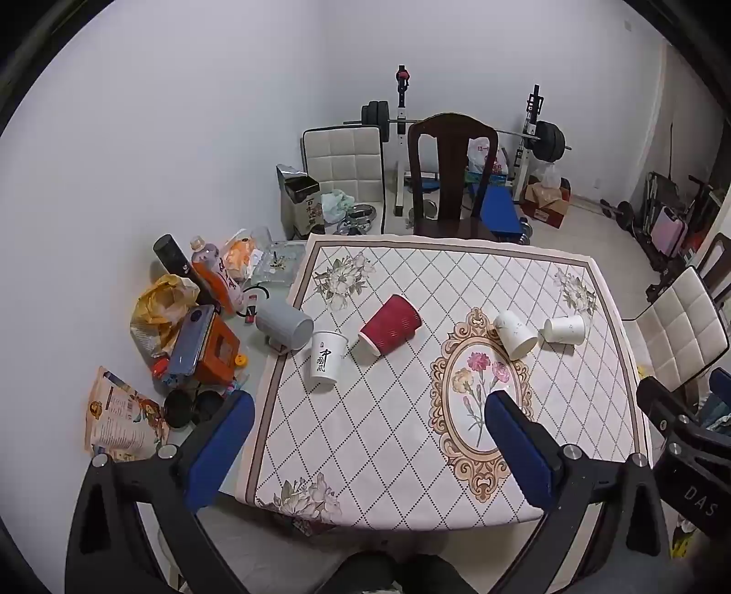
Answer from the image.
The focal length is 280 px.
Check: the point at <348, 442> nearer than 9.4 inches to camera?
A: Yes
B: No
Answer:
B
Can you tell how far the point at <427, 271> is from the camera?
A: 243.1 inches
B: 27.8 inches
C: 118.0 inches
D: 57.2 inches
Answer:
B
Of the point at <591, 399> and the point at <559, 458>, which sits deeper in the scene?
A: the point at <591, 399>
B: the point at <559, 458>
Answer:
A
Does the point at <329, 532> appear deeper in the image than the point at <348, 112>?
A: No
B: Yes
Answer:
A
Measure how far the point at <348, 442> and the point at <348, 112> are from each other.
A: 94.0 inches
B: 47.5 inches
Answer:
A
